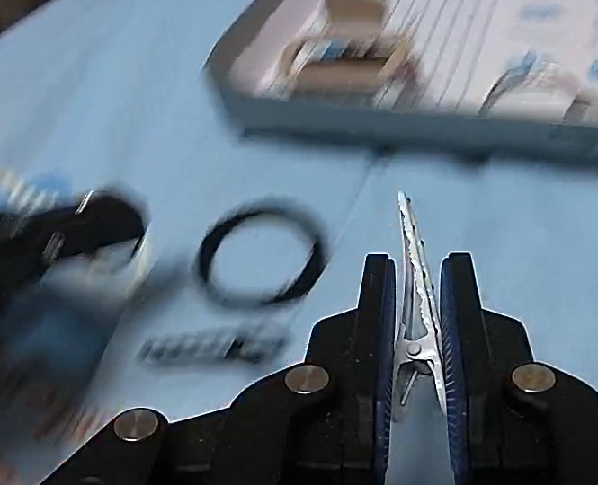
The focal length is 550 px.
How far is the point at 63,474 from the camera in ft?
0.224

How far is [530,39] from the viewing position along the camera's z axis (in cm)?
24.9

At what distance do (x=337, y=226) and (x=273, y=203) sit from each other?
36 millimetres

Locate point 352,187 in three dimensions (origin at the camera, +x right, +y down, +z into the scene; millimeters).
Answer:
(23, -24, 239)

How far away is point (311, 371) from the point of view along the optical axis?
8.8 centimetres

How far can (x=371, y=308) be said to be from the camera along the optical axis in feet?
0.342

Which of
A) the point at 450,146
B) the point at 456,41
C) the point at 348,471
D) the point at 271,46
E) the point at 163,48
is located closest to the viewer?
the point at 348,471

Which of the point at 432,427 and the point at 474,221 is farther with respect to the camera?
the point at 474,221

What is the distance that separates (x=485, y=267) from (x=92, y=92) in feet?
0.907

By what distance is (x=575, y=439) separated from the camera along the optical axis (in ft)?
0.213

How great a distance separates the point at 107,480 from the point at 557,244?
164 mm

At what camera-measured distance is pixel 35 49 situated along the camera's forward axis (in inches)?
16.48

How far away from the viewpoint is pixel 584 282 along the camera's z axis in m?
0.165

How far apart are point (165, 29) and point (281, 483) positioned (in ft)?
1.163

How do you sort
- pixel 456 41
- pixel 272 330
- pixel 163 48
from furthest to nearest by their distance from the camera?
pixel 163 48 > pixel 456 41 > pixel 272 330

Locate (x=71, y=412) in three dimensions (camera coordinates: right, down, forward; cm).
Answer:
(-9.0, 6.9, 19.7)

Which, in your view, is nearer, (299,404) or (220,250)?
(299,404)

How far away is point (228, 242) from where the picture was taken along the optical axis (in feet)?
0.780

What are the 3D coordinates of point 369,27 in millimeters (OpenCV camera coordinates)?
(31, -100, 243)

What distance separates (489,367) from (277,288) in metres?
0.132

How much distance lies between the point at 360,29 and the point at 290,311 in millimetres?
136

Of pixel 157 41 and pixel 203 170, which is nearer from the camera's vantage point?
pixel 203 170

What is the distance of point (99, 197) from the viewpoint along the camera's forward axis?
191 millimetres
